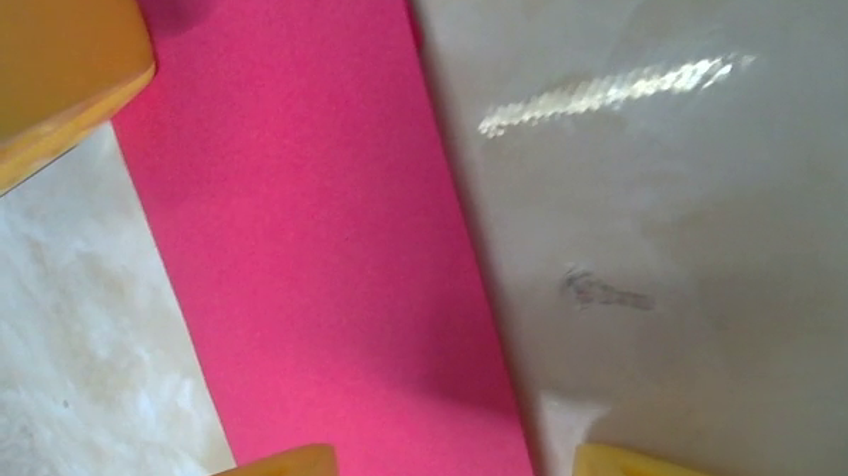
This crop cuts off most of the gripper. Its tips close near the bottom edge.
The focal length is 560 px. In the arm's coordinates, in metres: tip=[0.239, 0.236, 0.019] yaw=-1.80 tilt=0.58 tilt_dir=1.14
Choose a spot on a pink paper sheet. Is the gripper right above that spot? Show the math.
Pink paper sheet: pixel (281, 140)
Where the gripper would land: (487, 437)
Offset right in the image: about -0.044 m
Offset up in the image: about 0.050 m
Image right, in the arm's axes = (cos(yaw), sin(yaw)) = (cos(-1.80), sin(-1.80)) = (-0.227, -0.974)
Image up, in the arm's axes = (-sin(yaw), cos(yaw)) = (0.974, -0.227)
Move = offset right * image right + offset up * image up = -0.044 * (-0.227, -0.974) + 0.050 * (0.974, -0.227) = (0.059, 0.032) m
New position = tip + move = (0.239, 0.236) + (0.059, 0.032) = (0.298, 0.268) m
Distance to move = sqrt(0.059^2 + 0.032^2) = 0.067 m
Lined up (within 0.02 m)? 0.067 >= 0.02, so no
